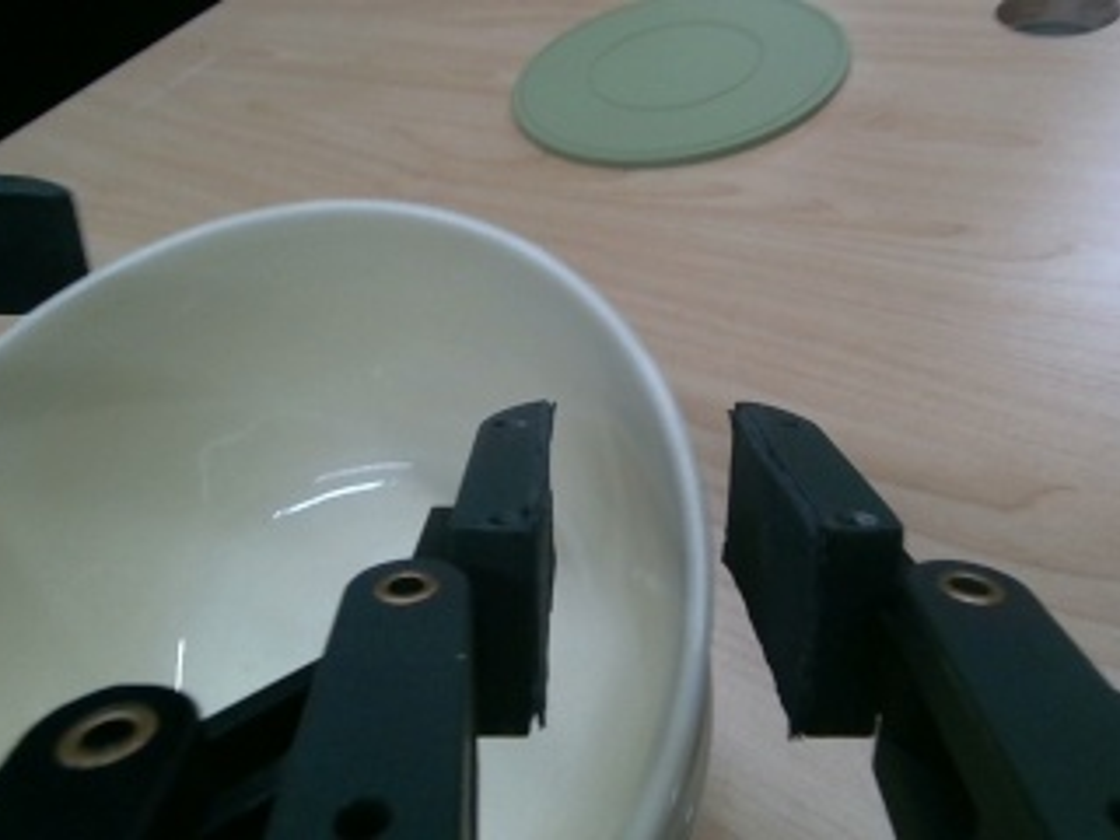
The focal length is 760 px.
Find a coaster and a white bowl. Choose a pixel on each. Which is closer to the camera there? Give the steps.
Coaster: at (677, 78), depth ≈ 35.6 cm
White bowl: at (229, 407), depth ≈ 15.0 cm
Compare the depths: 15.0 < 35.6
Closer: white bowl
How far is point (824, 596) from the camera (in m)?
0.071
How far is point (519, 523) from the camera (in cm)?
7.0
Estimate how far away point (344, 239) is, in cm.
12.9
